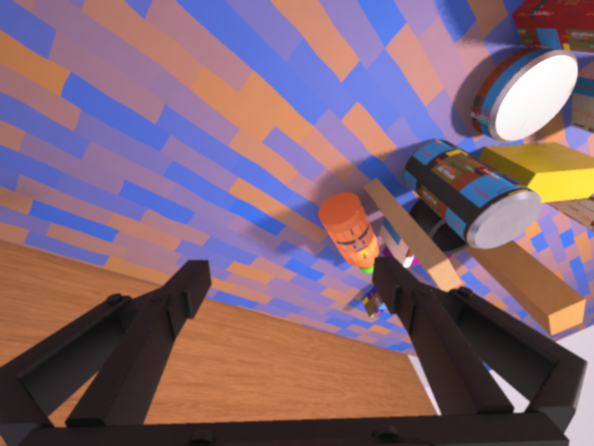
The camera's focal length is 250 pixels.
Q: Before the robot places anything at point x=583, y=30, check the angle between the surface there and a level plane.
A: 90 degrees
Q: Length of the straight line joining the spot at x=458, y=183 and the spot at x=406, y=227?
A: 0.063 metres
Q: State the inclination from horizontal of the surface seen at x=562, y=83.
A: 0 degrees
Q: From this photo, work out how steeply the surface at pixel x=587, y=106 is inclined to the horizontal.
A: 90 degrees
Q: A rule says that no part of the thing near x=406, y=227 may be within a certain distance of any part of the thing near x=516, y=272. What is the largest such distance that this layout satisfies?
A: 0.153 metres
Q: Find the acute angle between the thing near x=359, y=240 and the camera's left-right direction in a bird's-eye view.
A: 62 degrees
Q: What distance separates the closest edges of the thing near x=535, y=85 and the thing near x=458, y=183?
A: 0.027 metres
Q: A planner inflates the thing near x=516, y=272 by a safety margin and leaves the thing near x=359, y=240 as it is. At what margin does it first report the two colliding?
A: 0.150 metres
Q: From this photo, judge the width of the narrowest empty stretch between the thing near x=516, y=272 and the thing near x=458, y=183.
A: 0.130 metres
